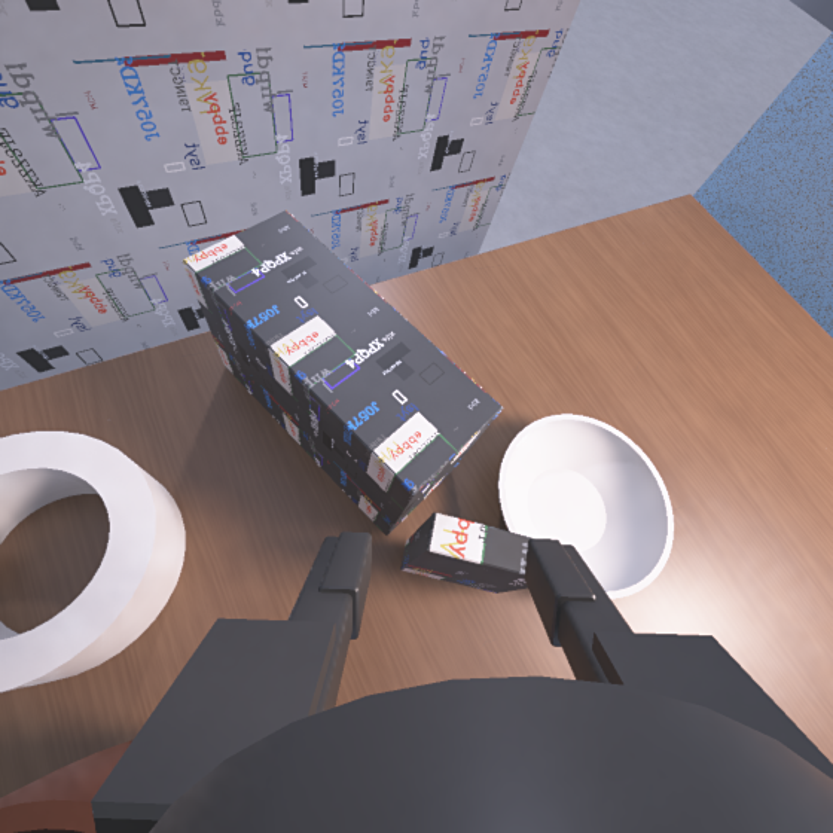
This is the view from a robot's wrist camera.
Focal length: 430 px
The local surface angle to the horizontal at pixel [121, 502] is 0 degrees.
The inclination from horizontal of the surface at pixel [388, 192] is 90 degrees.
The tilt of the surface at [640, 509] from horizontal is 44 degrees.
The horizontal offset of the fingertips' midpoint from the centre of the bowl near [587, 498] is 13.7cm.
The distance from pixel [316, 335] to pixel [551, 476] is 19.6cm.
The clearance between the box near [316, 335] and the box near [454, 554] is 1.1cm.
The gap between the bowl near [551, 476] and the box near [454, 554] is 0.5cm.
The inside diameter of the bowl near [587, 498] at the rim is 11.2cm.
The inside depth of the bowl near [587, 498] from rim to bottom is 2.8cm.
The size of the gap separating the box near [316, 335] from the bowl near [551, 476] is 2.5cm.
